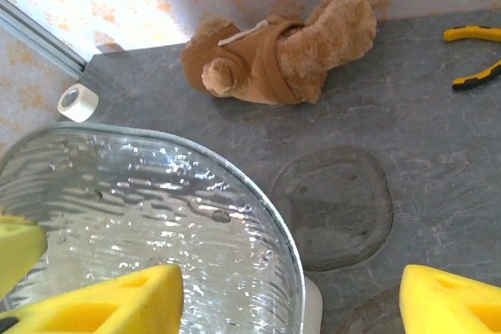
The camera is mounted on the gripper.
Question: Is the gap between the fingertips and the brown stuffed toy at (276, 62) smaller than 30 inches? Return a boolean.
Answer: True

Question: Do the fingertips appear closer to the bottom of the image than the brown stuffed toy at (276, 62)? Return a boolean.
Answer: True

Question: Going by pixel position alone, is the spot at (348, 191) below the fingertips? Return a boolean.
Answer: False

